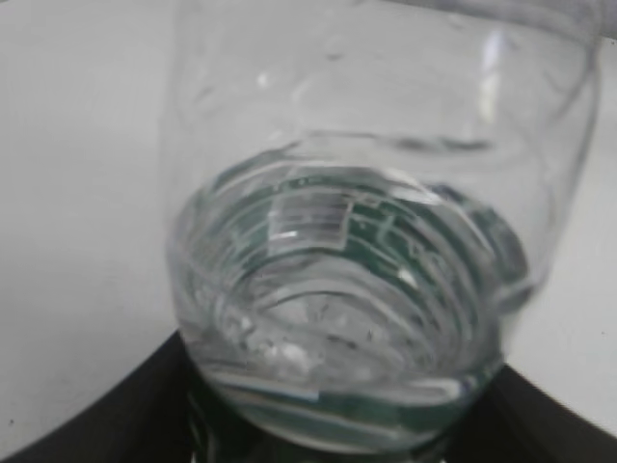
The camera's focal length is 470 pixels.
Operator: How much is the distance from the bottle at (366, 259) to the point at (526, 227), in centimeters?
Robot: 9.6 centimeters
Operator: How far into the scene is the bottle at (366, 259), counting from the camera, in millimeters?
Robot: 191 millimeters
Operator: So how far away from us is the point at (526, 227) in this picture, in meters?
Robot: 0.236 meters
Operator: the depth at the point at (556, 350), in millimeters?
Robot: 179 millimeters
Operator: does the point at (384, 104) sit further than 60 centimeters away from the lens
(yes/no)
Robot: no
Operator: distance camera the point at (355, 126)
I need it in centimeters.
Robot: 29.0 centimeters
